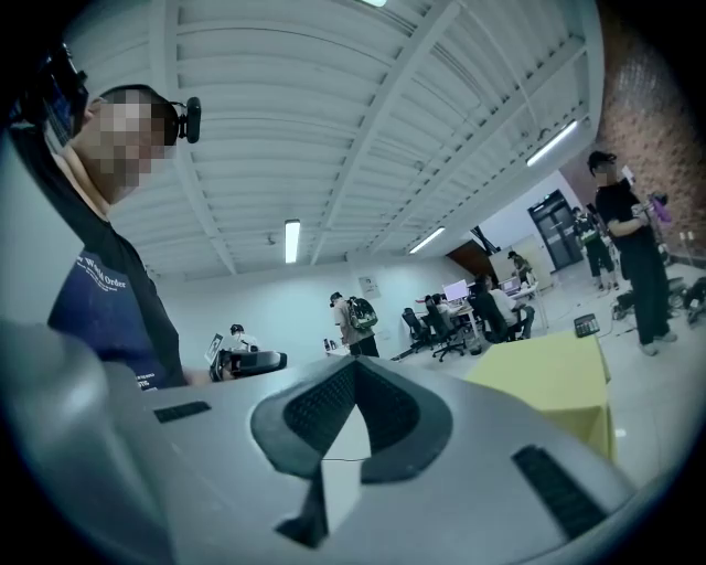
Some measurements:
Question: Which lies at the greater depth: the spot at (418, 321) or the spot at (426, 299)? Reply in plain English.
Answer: The farther one is the spot at (418, 321).

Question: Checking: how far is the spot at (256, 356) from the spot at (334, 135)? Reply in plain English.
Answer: Just about 6.6 feet.

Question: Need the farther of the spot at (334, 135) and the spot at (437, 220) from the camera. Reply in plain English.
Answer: It's the spot at (437, 220).

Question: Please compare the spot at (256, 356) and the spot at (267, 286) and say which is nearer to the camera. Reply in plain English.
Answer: The spot at (256, 356) is nearer the lens.

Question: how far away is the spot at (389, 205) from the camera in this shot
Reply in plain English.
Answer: 9.6 feet from the camera.

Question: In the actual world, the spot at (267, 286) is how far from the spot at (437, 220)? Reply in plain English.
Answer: I'd say 14.4 feet.

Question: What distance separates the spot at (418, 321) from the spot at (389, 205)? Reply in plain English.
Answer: It comes to 8.9 feet.

